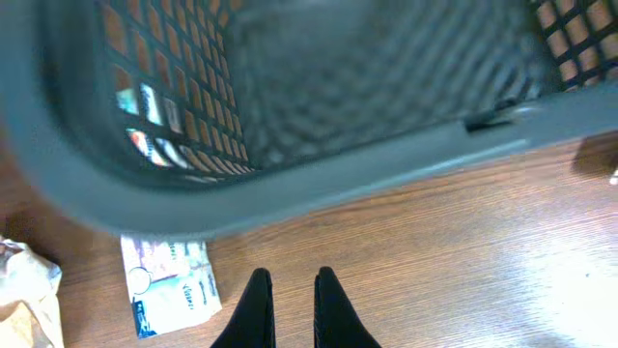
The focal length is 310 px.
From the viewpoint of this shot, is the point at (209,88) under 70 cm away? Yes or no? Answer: yes
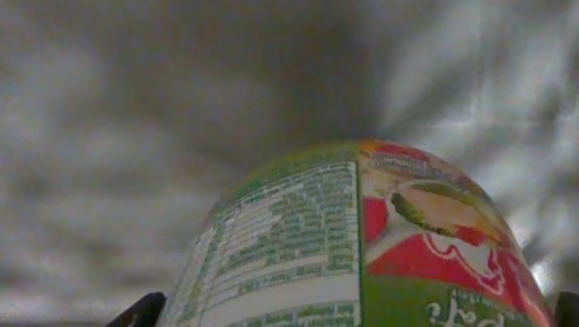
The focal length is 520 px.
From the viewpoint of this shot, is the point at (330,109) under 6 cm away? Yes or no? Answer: no
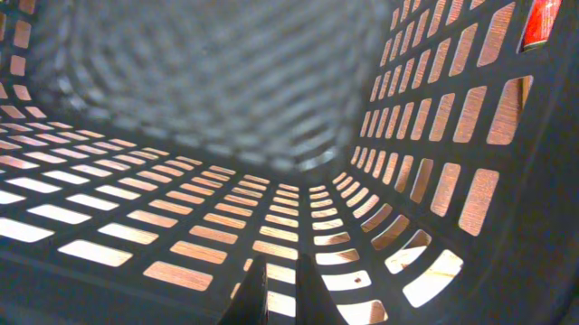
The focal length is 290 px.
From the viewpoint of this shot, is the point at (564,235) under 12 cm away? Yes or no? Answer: yes
